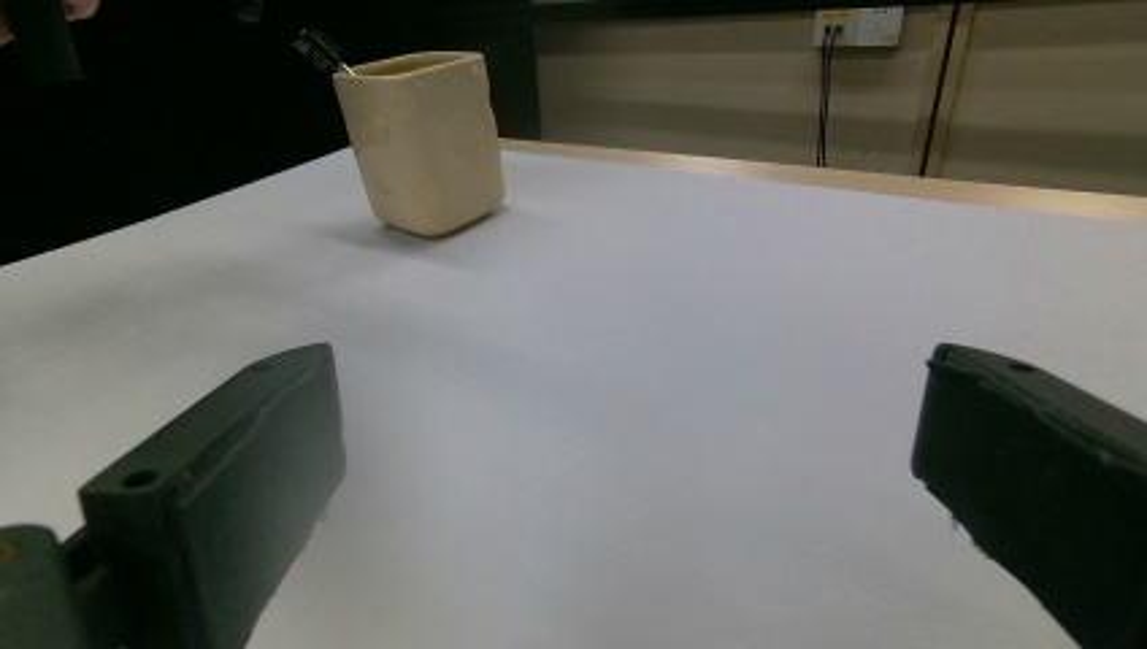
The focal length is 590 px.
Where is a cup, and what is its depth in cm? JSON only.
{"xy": [415, 95], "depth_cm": 35.7}
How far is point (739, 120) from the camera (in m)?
1.473
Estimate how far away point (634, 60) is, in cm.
153.2
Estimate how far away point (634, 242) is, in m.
0.371
